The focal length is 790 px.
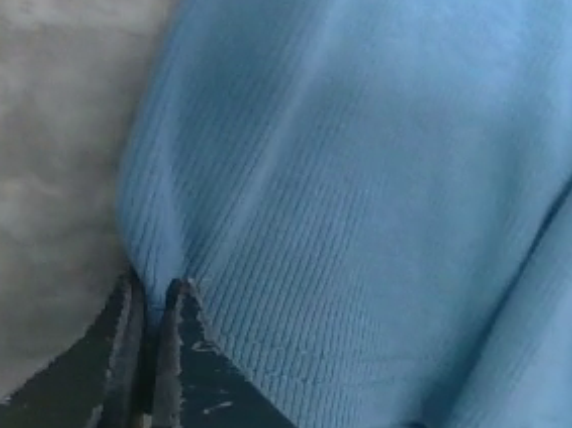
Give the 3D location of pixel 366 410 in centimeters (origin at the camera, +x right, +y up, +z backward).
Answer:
(1.7, -4.4, -17.9)

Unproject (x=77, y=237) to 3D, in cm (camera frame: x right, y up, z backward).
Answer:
(-3.8, -0.4, -14.2)

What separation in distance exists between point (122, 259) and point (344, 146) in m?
0.049

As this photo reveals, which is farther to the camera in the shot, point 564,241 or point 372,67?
point 564,241

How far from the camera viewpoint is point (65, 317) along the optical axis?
0.146 m

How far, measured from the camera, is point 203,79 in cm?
14.2

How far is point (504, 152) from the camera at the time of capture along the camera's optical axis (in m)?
0.177

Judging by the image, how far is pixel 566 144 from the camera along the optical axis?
0.183 m

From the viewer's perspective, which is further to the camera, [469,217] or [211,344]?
[469,217]

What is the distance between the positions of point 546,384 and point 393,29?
0.310ft

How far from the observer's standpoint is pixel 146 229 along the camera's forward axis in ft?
0.467

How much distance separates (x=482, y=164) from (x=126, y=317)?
9.2 centimetres

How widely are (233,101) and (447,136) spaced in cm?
5.0

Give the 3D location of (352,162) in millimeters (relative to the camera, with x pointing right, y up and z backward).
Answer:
(13, 10, -160)

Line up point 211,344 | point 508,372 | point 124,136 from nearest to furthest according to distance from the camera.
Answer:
point 211,344, point 124,136, point 508,372

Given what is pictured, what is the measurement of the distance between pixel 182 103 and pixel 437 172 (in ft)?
0.195

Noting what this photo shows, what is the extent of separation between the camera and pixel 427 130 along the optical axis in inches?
6.57

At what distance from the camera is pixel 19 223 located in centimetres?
13.6

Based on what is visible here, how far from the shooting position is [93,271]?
0.146 meters

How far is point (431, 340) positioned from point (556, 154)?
5.0 centimetres

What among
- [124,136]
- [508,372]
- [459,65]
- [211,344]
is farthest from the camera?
[508,372]

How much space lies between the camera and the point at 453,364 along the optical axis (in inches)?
7.44

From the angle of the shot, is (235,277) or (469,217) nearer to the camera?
(235,277)
